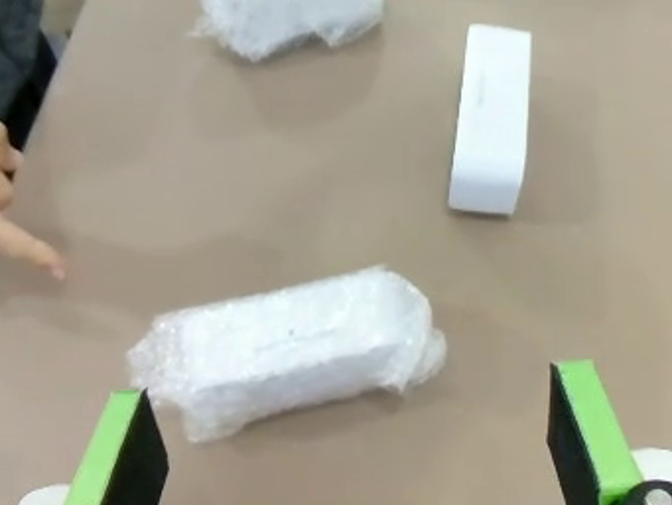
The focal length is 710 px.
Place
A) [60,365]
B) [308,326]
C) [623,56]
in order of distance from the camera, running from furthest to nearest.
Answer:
[623,56] > [60,365] > [308,326]

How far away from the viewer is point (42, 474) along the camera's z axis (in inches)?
18.04

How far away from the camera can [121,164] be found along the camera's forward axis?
22.12 inches

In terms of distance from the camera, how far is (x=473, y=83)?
1.583 feet

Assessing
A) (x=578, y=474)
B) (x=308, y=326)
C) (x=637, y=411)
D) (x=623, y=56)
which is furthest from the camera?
(x=623, y=56)

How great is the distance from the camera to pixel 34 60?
0.75m

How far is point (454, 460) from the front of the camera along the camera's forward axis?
0.45m

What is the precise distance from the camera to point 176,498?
1.469 ft

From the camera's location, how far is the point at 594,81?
1.841ft

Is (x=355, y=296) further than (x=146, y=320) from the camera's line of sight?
No

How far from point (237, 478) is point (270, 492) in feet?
0.08

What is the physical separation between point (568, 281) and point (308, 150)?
0.723 ft

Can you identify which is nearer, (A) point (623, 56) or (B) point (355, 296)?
(B) point (355, 296)

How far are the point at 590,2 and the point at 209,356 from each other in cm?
46.1

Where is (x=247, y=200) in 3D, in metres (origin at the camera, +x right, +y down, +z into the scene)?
(-0.067, -0.039, 0.539)

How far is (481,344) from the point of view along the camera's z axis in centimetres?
47.7

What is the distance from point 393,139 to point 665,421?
0.957ft

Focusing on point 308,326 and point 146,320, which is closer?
point 308,326

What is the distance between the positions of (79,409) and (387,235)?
0.25m

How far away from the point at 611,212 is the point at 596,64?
0.472 ft

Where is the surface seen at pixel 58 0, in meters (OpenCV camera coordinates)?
(-0.694, -0.612, 1.610)

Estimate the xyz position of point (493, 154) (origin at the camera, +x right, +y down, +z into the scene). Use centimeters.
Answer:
(10.3, -6.3, 45.9)

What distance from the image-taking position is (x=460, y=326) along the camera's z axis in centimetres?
48.4
